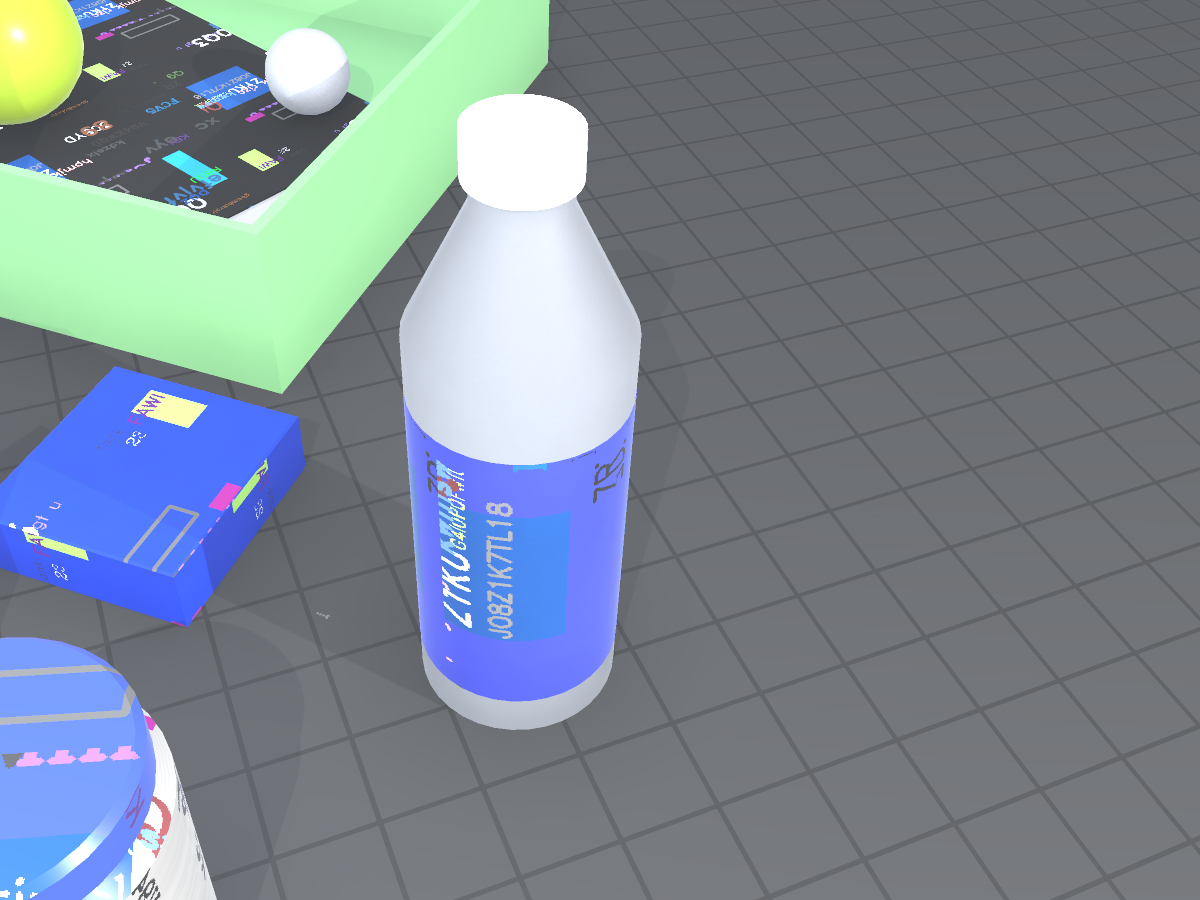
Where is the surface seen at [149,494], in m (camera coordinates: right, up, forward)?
(-0.150, -0.015, 0.440)

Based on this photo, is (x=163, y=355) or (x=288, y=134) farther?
(x=288, y=134)

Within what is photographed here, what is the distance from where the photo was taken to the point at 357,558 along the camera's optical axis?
1.505ft

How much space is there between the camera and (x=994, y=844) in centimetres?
39.0

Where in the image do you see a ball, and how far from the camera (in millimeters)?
[307, 71], 608 millimeters

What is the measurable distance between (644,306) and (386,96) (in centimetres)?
13.9

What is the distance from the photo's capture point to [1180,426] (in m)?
0.531

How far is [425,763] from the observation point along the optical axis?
1.314 ft

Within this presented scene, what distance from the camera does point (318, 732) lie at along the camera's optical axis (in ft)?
1.334

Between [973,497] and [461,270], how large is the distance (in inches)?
10.17

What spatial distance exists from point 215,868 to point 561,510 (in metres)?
0.144

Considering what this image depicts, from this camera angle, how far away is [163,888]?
0.952ft

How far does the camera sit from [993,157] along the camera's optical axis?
26.66 inches

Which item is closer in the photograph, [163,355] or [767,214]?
[163,355]

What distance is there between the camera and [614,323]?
12.86 inches

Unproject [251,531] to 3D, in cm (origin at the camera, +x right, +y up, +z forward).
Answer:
(-12.2, -2.8, 46.0)

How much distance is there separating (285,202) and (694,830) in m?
0.266

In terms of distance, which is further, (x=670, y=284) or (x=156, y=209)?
(x=670, y=284)
